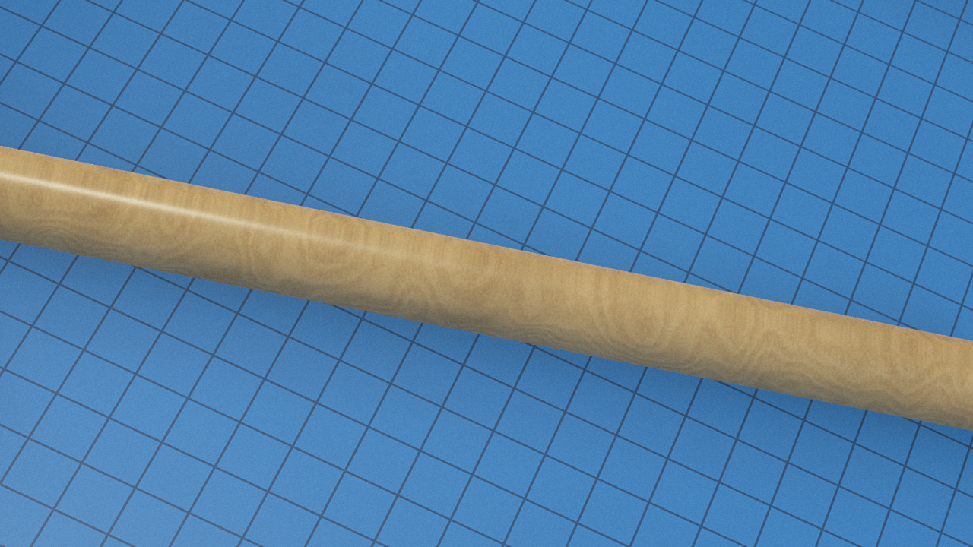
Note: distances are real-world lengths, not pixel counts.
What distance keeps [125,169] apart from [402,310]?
0.09 metres

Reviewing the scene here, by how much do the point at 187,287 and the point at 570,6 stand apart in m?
0.16

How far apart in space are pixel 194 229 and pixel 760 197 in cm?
17.5

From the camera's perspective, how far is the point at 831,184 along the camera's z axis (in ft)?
2.40

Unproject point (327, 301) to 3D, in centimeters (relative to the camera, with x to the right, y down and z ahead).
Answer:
(-4.3, 0.7, 66.3)

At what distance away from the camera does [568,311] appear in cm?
66.1

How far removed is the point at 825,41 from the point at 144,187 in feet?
0.76

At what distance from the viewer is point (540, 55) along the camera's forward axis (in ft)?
2.42

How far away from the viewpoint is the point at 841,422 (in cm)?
68.6

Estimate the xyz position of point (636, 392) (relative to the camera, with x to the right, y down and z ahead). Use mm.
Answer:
(41, 33, 678)

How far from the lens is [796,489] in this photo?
0.67 meters

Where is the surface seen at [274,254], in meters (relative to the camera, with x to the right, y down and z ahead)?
(-0.057, -0.005, 0.653)

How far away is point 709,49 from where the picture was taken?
0.75 metres

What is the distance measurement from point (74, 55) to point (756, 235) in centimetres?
20.4

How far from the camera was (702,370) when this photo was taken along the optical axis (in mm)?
670

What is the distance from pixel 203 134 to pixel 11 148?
6.2cm

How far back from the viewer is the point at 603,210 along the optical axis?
0.71 m

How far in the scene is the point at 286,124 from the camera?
0.71 metres
